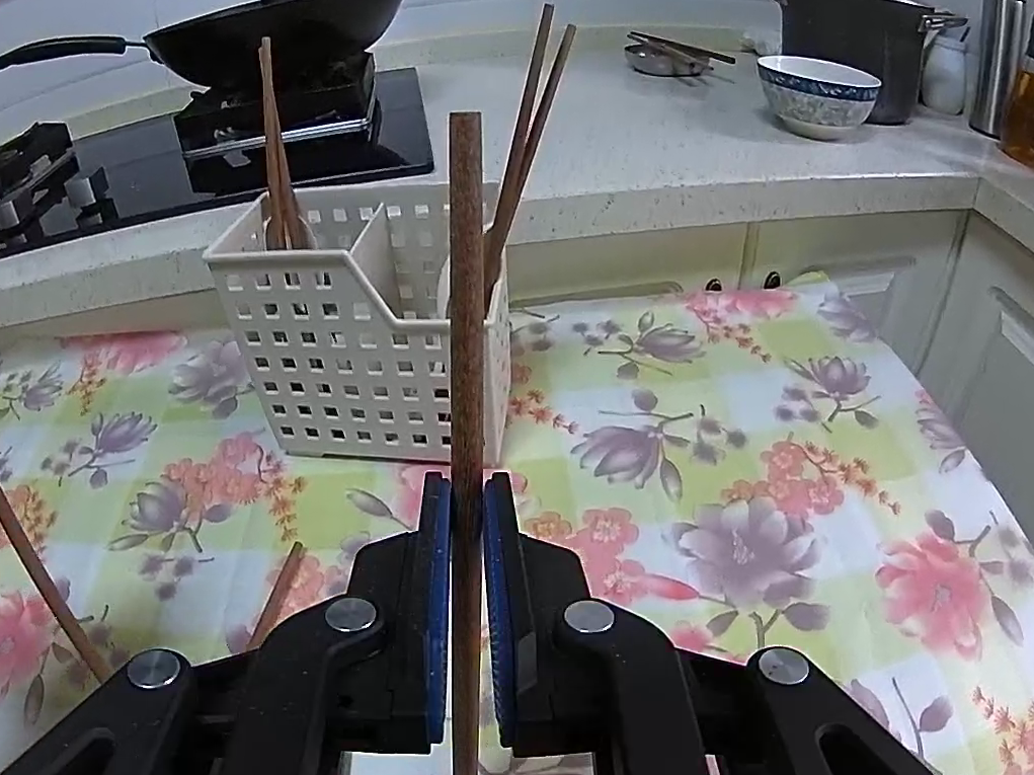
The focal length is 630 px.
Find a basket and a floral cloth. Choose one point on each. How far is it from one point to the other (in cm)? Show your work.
Basket: at (339, 327), depth ≈ 31.6 cm
Floral cloth: at (738, 460), depth ≈ 34.6 cm
Difference across the image ≈ 24.2 cm
Depth difference = 34.6 - 31.6 = 3.0 cm
Straight-line distance = √(difference across the image² + depth difference²) = √(24.2² + 3.0²) = 24.4 cm
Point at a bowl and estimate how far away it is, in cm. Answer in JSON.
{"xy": [822, 99], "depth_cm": 47.9}
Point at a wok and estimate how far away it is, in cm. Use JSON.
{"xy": [322, 25], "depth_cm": 54.6}
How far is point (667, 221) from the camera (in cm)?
46.5
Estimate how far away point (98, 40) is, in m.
0.566
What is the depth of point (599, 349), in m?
0.449
